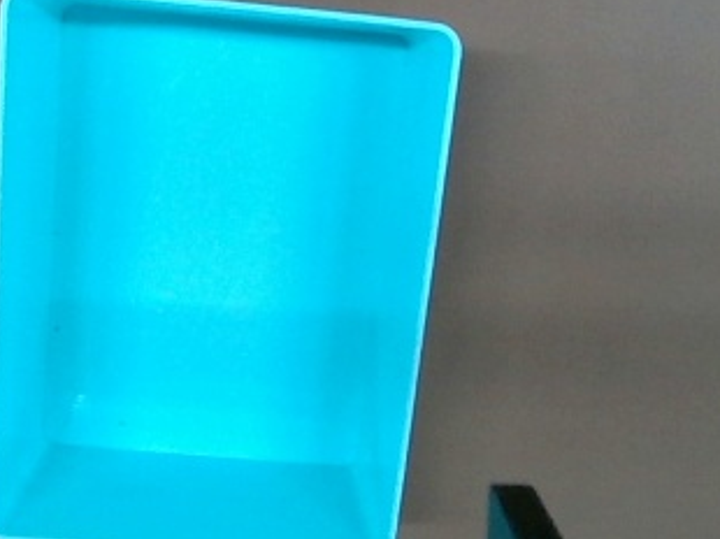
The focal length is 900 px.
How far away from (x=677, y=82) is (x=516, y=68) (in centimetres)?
10.5

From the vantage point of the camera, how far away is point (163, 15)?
0.534 m

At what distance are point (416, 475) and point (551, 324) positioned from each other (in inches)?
5.52

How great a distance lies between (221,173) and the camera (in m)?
0.568

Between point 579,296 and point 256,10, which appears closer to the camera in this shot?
point 256,10

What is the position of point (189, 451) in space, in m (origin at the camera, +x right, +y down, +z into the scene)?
(-0.117, 0.123, 0.621)

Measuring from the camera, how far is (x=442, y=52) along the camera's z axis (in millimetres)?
468

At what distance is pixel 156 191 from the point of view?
22.30 inches

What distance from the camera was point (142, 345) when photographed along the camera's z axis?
0.596 meters

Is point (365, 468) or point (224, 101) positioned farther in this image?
point (365, 468)

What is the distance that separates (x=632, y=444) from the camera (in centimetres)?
65.5

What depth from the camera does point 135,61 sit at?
1.779 feet

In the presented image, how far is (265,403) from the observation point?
24.22 inches

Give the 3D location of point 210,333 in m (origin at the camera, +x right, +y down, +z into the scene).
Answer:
(-0.100, 0.042, 0.598)

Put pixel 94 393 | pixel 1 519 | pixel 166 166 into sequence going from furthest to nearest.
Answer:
pixel 94 393 → pixel 166 166 → pixel 1 519

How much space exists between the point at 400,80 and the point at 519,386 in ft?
0.744

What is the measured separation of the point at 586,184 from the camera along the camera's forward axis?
1.961 ft

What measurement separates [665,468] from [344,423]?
0.230 metres

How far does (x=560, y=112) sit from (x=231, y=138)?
21.2 cm

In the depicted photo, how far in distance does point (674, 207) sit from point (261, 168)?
10.80 inches

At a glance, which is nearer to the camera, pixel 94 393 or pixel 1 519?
pixel 1 519

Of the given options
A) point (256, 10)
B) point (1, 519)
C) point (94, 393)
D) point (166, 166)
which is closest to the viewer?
point (256, 10)

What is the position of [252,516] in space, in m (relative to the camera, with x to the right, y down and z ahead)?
(-0.067, 0.151, 0.567)
